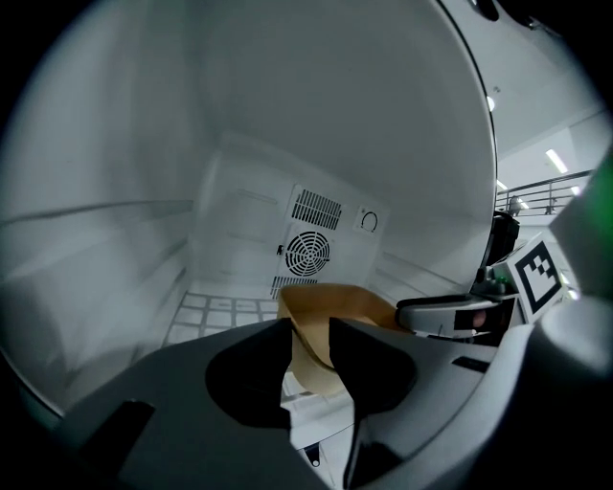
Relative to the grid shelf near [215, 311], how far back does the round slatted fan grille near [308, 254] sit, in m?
0.076 m
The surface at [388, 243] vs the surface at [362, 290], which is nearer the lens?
The surface at [362, 290]
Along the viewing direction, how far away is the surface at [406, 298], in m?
0.239 m
